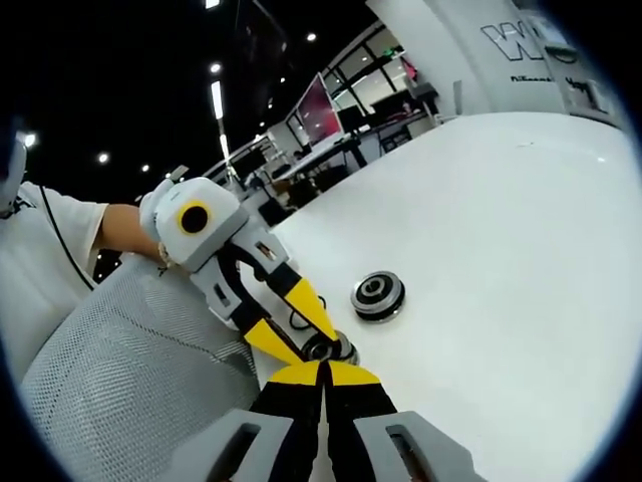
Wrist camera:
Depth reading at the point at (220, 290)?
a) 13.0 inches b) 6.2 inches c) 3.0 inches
b
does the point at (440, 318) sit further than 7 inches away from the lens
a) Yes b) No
b
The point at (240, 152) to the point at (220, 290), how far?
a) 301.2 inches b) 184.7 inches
b
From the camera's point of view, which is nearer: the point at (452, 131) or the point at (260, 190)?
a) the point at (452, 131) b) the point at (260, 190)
a
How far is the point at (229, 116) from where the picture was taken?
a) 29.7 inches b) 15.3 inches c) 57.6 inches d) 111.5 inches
d
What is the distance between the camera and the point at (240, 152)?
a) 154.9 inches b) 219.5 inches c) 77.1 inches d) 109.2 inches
a
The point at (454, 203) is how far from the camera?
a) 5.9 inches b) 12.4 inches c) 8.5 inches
c
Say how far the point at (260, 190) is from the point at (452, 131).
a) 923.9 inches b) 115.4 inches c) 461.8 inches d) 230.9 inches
b
